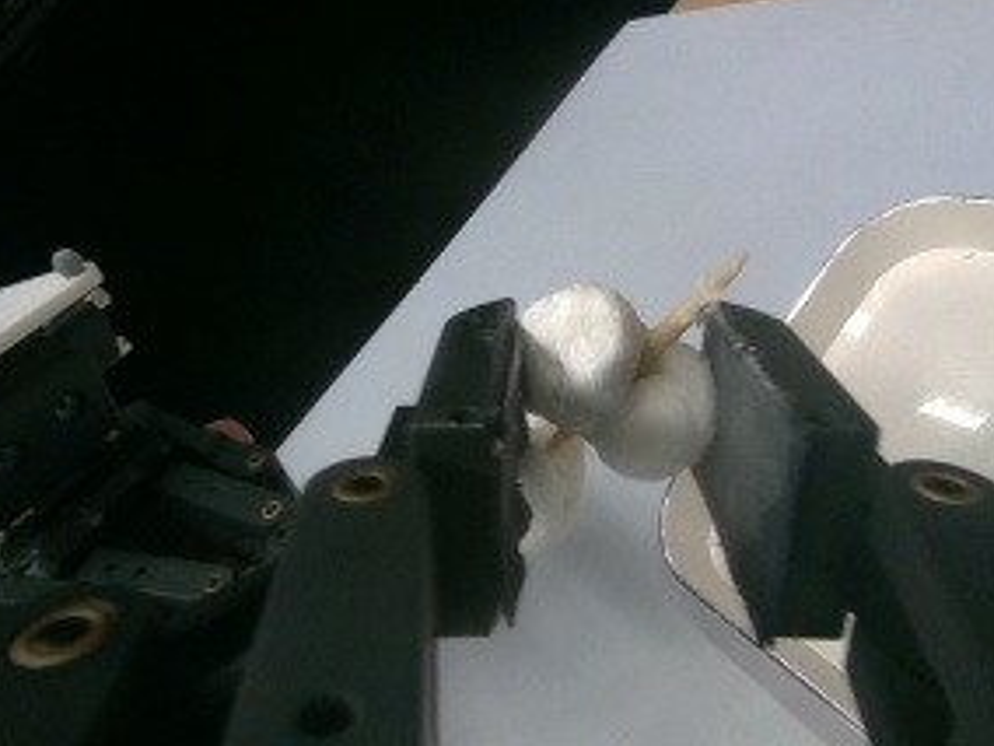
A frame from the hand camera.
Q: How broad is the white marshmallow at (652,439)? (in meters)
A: Around 0.011 m
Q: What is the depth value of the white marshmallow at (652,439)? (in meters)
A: Around 0.097 m
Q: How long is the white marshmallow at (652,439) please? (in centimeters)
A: Around 1.9 cm
